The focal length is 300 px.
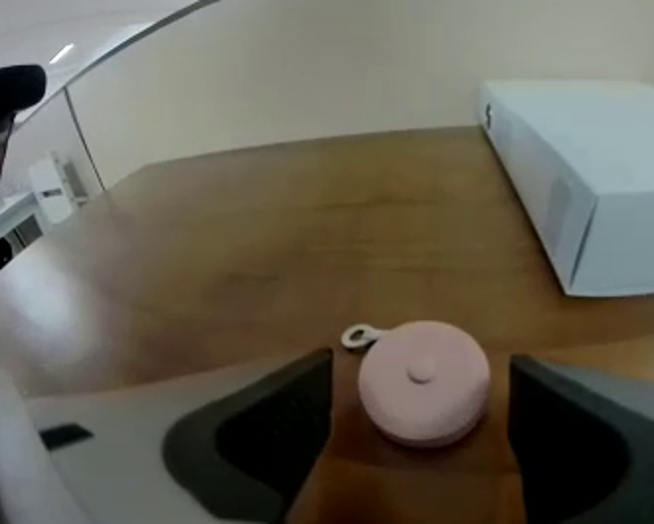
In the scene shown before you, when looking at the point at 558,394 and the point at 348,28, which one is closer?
the point at 558,394

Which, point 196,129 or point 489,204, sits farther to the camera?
point 196,129

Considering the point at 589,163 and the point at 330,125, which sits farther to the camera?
the point at 330,125

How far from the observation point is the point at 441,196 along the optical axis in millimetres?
233

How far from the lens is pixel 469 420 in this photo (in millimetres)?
93

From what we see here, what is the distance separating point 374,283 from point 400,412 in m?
0.09

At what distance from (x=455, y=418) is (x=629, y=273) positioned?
108 mm

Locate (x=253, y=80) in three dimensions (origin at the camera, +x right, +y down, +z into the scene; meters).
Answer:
(-0.135, -0.288, 0.444)

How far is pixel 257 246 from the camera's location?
0.25 m

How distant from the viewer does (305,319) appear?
0.571 feet

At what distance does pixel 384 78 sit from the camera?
36.6 cm

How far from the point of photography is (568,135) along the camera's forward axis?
0.405ft

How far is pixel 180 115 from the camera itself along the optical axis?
0.55 meters

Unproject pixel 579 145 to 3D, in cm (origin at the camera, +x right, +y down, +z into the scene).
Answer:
(13.2, -5.9, 11.1)

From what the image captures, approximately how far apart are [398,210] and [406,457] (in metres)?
0.18

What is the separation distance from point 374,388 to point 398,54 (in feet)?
1.33

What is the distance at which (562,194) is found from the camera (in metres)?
0.11

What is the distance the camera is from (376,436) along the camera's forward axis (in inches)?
4.43

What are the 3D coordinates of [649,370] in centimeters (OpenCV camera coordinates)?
(12.9, 5.6, 7.8)

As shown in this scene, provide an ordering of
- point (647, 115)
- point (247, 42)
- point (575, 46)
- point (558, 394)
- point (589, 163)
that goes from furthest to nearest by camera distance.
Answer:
1. point (247, 42)
2. point (575, 46)
3. point (647, 115)
4. point (589, 163)
5. point (558, 394)

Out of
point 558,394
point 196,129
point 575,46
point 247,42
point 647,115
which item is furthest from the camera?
point 196,129

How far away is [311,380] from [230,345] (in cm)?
10.1

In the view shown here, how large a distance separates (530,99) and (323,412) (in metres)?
0.28
